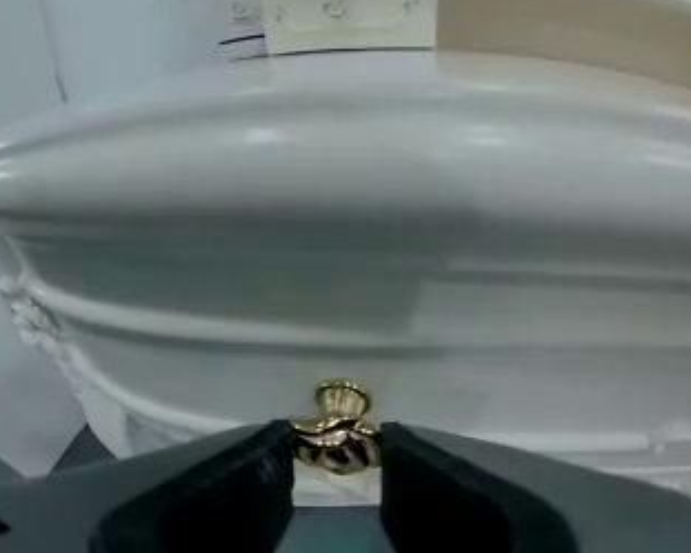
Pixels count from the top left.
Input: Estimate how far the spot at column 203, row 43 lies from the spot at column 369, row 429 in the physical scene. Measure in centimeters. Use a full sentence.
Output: The segment joining the spot at column 369, row 429 and the spot at column 203, row 43 has a length of 60.4 centimeters.
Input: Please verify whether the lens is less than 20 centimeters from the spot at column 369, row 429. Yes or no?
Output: yes
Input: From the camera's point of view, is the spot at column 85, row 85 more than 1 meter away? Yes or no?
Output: no
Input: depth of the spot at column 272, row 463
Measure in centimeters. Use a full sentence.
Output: The distance from the camera to the spot at column 272, row 463 is 8.6 centimeters.
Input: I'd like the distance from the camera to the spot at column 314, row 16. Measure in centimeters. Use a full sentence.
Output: The estimated depth of the spot at column 314, row 16 from the camera is 26.3 centimeters.
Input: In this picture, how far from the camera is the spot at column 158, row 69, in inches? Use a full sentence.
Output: From the lens, the spot at column 158, row 69 is about 19.4 inches away.
